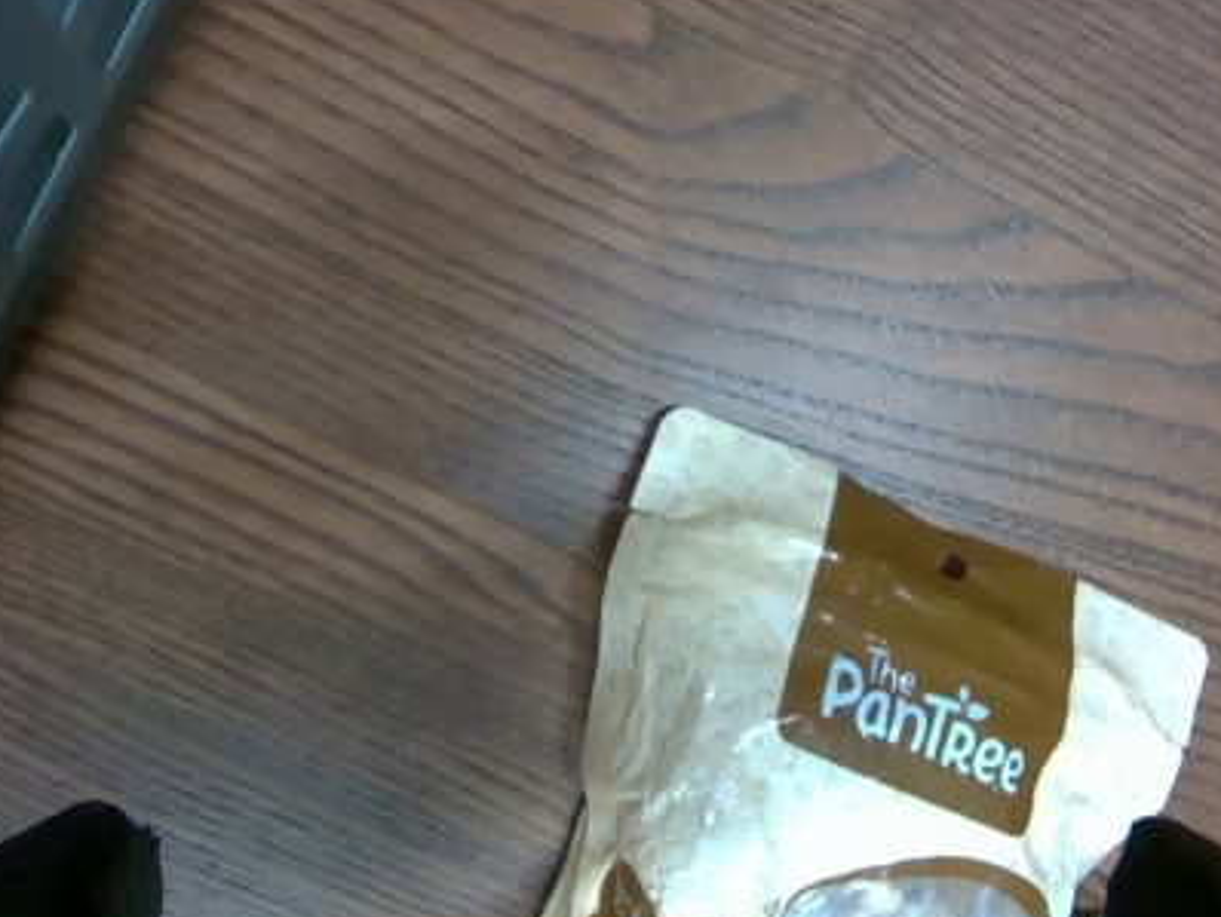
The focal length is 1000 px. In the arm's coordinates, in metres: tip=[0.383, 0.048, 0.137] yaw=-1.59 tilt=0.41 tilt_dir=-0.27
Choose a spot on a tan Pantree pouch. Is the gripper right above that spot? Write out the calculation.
Tan Pantree pouch: pixel (894, 709)
Spot straight below the gripper: (549, 617)
Gap right in the picture ≈ 0.072 m
Gap up in the picture ≈ -0.015 m
Picture right, in the arm's axes = (cos(yaw), sin(yaw)) = (cos(-1.59), sin(-1.59)) = (-0.019, -1.000)
Picture up, in the arm's axes = (-sin(yaw), cos(yaw)) = (1.000, -0.019)
Move = gap right · picture right + gap up · picture up = 0.072 · (-0.019, -1.000) + (-0.015) · (1.000, -0.019) = (-0.016, -0.072) m
New position = tip + move = (0.383, 0.048) + (-0.016, -0.072) = (0.367, -0.024) m
Length of the move = √((-0.016)² + (-0.072)²) = 0.074 m
Lined up (within 0.02 m)? 0.074 ≥ 0.02, so no
